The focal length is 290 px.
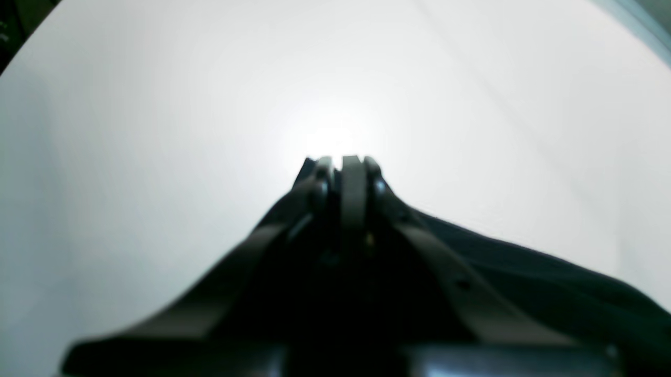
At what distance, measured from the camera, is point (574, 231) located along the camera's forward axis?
0.901 feet

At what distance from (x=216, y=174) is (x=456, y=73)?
0.264 meters

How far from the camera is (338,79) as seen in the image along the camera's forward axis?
0.274m

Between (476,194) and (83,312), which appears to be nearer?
(83,312)

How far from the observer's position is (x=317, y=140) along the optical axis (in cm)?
25.1

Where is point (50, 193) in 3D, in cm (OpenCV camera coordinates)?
(-20.3, 0.2, 19.6)

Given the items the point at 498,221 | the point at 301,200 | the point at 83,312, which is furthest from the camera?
the point at 498,221

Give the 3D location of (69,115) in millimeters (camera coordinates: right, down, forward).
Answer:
(-202, -56, 208)

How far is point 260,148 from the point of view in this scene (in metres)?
0.238

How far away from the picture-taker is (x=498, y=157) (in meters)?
0.284

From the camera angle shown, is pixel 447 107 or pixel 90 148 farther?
pixel 447 107

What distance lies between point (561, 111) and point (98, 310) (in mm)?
464

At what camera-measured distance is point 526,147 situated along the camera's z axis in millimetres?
295

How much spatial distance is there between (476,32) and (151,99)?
34.8 cm

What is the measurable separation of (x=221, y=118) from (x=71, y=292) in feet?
0.521

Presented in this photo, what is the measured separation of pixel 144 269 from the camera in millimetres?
197

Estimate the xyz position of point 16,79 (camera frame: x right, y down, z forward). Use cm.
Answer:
(-23.7, -8.2, 20.2)

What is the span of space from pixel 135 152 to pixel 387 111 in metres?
0.216

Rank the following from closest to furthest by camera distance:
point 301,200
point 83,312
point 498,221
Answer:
point 301,200 → point 83,312 → point 498,221

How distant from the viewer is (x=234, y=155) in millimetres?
232

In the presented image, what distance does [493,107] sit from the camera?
30.3 cm

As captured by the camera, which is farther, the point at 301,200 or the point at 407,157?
the point at 407,157

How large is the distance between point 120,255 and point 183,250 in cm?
4.1
